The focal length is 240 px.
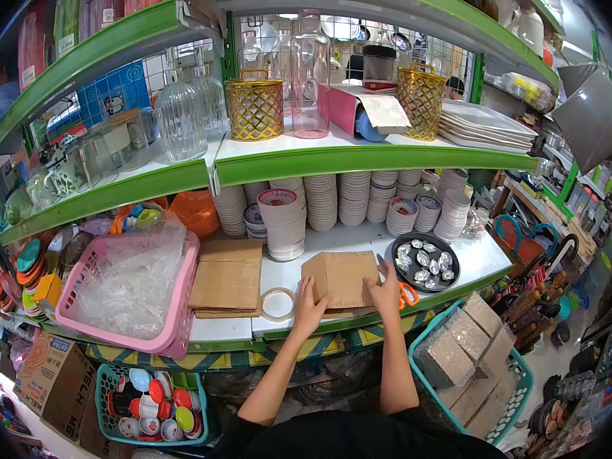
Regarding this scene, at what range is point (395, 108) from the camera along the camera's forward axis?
328 millimetres

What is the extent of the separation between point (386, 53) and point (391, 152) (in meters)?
0.323

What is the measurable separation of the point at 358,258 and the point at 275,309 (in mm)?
233

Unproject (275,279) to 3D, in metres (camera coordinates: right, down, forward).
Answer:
(-0.078, 0.131, 0.596)

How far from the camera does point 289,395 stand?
1095 millimetres

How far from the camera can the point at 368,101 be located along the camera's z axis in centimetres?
32.7

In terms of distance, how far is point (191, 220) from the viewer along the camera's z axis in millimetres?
662

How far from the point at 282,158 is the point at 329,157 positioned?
7.2 centimetres

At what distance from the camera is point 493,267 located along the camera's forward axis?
57.9 cm

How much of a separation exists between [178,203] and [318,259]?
477 millimetres

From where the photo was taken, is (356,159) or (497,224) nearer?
(356,159)

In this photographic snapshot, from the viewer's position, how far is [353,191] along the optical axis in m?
0.668

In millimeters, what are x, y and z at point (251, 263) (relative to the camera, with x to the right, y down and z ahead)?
(-129, 81, 544)

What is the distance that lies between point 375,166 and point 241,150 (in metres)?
0.216

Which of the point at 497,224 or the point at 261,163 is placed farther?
the point at 497,224

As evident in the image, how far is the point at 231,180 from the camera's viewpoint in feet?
1.113

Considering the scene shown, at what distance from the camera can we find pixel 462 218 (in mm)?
612

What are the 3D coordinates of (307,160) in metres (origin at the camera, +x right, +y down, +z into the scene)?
(0.002, -0.103, 0.340)

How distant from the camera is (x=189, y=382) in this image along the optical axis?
0.596 metres

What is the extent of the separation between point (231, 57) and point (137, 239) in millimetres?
532
